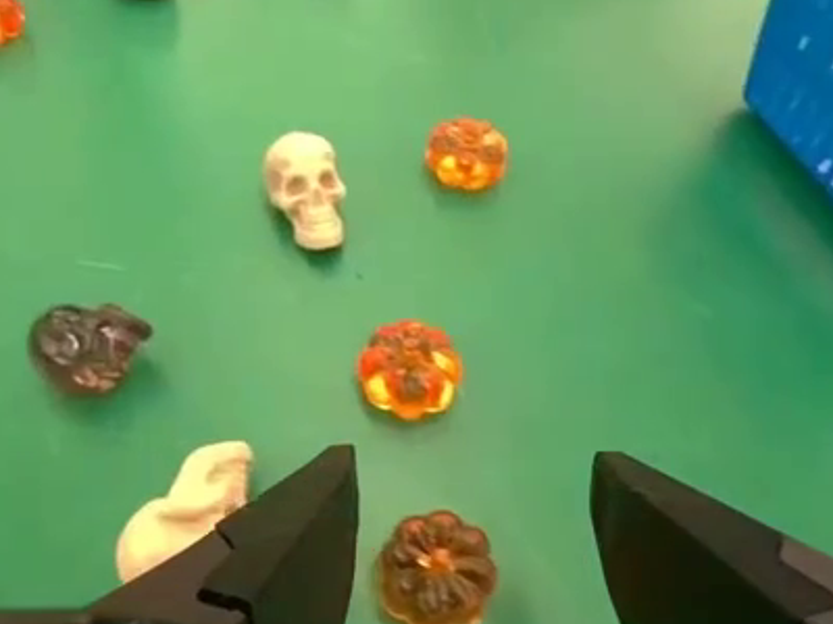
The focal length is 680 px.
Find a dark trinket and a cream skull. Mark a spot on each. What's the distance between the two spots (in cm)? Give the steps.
Dark trinket: at (88, 344), depth ~ 14.2 cm
Cream skull: at (305, 188), depth ~ 17.4 cm
Difference across the image ~ 5.8 cm
Depth difference = 17.4 - 14.2 = 3.2 cm
Distance = sqrt(difference across the image**2 + depth difference**2) = sqrt(5.8**2 + 3.2**2) = 6.6 cm
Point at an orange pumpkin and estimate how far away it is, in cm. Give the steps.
Pixel: (440, 573)
Edge pixels: (377, 574), (496, 574)
Span in pixels = 496 - 377 = 119 px
Real span ~ 2.2 cm
Distance = focal length * real span / span in pixels = 680 * 2.2 / 119 = 12.6 cm
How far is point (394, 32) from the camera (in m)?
0.24
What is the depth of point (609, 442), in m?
0.15
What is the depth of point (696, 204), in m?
0.20
